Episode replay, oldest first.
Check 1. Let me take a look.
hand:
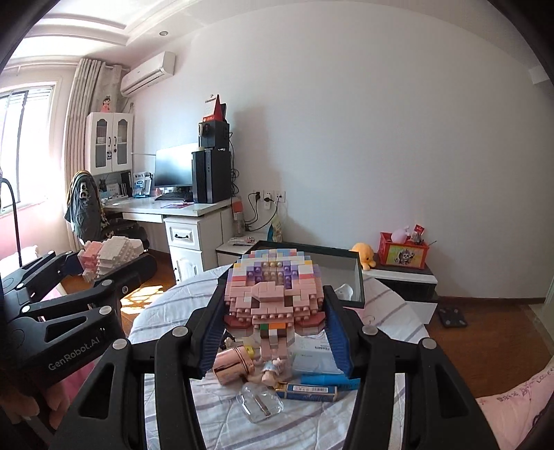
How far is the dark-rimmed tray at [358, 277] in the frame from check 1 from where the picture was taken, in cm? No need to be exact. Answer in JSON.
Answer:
{"answer_cm": 44}
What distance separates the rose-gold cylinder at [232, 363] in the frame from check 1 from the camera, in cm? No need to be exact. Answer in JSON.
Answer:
{"answer_cm": 24}
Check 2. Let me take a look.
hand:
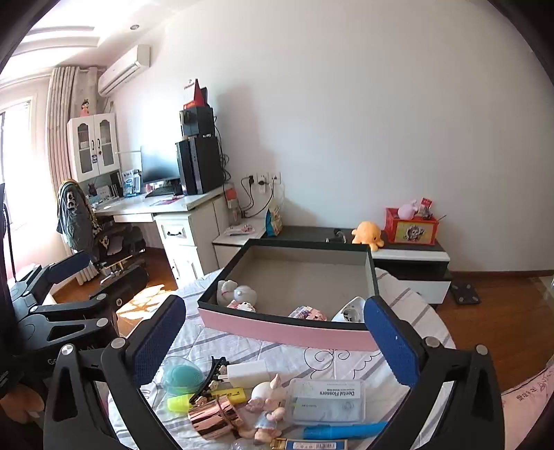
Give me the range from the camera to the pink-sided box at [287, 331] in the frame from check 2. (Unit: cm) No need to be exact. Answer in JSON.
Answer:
{"answer_cm": 28}
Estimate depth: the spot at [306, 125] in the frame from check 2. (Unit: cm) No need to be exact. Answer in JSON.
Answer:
{"answer_cm": 126}
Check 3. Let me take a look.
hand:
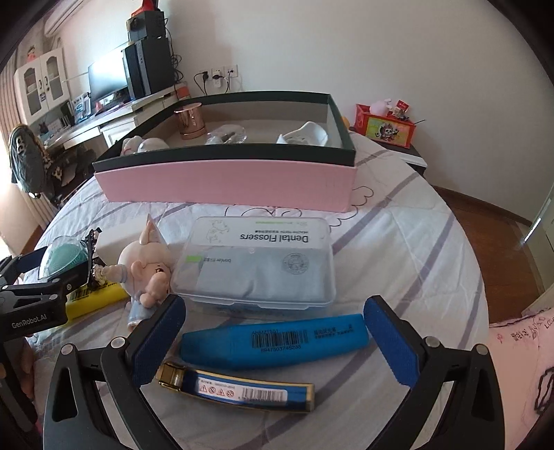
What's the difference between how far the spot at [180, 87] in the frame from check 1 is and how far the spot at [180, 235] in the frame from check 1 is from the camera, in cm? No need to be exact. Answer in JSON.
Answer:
{"answer_cm": 28}
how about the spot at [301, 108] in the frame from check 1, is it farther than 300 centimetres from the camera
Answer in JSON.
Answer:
{"answer": false}
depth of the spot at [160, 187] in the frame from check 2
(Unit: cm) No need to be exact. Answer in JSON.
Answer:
{"answer_cm": 170}
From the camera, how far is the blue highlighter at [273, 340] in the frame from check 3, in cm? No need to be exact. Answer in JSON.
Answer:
{"answer_cm": 10}
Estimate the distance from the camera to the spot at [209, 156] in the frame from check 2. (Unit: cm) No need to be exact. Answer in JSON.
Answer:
{"answer_cm": 132}
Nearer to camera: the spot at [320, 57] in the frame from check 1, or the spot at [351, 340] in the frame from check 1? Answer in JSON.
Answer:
{"answer": "spot at [351, 340] in the frame from check 1"}
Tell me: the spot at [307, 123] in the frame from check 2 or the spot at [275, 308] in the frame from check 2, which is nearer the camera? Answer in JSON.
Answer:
{"answer": "spot at [275, 308] in the frame from check 2"}
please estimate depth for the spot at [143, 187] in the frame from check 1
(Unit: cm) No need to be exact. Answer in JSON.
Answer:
{"answer_cm": 199}
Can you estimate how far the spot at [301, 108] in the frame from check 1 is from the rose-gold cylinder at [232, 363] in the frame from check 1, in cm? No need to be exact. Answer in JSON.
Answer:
{"answer_cm": 161}
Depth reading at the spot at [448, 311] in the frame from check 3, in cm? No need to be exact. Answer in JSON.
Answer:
{"answer_cm": 11}
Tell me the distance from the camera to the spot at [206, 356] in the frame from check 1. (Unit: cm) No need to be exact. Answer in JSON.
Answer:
{"answer_cm": 7}
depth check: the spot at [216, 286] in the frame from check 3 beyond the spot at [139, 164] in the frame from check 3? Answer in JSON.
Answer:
{"answer": false}
